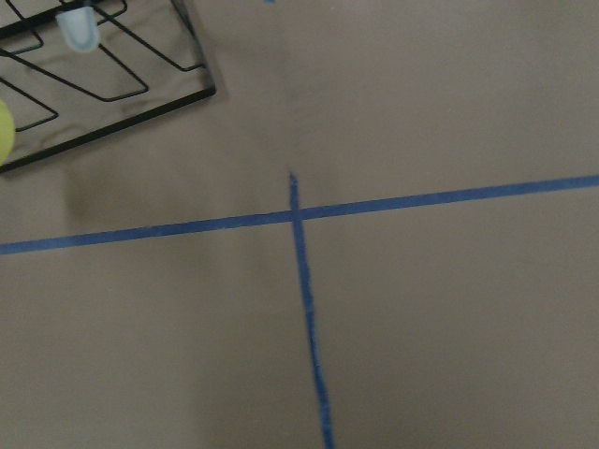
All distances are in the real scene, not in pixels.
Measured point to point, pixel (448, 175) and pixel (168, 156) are 253 mm apart.
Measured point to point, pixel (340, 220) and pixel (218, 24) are 218 mm apart.
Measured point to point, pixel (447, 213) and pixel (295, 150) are 145 mm apart.
